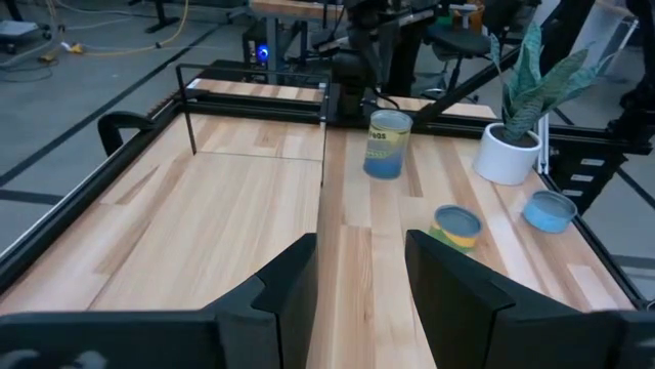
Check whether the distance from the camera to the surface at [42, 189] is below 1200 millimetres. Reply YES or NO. NO
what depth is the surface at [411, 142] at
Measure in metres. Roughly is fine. 0.67 metres
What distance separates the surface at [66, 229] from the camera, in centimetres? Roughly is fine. 42 centimetres
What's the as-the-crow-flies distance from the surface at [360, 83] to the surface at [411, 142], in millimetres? 156 millimetres
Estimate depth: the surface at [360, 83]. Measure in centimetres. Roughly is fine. 64 centimetres
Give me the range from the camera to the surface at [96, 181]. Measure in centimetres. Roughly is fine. 48 centimetres
